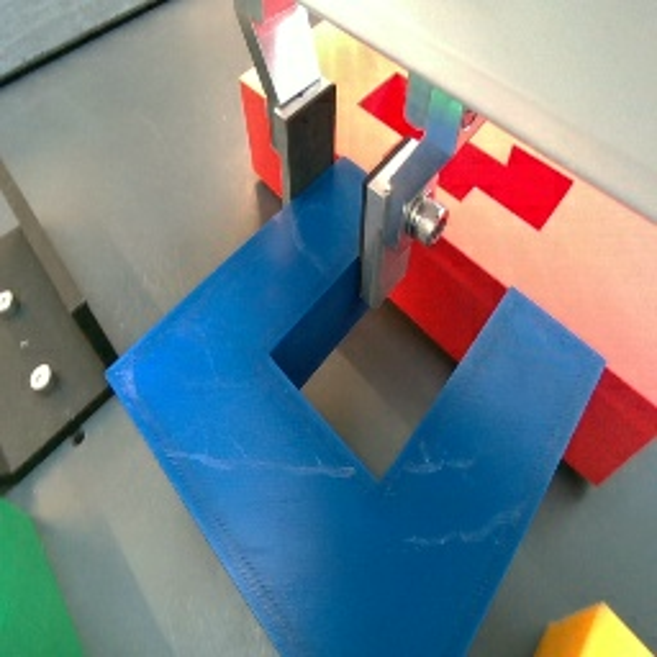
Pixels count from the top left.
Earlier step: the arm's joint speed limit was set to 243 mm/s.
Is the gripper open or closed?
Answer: Partly open, around a blue piece
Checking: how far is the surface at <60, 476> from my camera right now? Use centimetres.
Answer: 18.1 cm
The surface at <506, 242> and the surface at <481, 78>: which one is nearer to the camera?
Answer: The surface at <481, 78>
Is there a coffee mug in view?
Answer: No, there is no coffee mug in view.
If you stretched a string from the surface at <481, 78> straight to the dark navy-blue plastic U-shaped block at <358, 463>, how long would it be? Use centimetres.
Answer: 6.7 cm
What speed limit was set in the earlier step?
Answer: The speed limit was set to 243 mm/s.
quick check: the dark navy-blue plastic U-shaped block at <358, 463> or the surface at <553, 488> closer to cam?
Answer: The dark navy-blue plastic U-shaped block at <358, 463>
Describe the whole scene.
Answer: A metal gripper has its two fingers on either side of one arm of a blue U-shaped block above a grey surface. Behind it is a long red block with a paler top marked with a red pattern. Parts of a green object and a yellow object show at the lower corners, and a dark bracket with screws is on the left.
